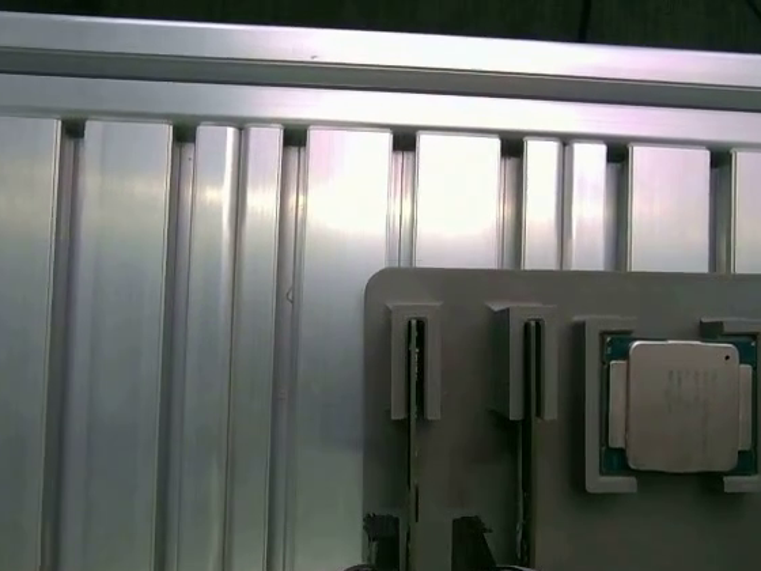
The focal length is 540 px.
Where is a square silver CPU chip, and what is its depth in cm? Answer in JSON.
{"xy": [682, 384], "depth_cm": 17.5}
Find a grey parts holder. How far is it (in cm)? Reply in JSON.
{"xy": [729, 544], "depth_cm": 18.8}
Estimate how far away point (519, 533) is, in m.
0.18
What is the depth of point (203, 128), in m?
0.19
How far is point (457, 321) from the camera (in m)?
0.19
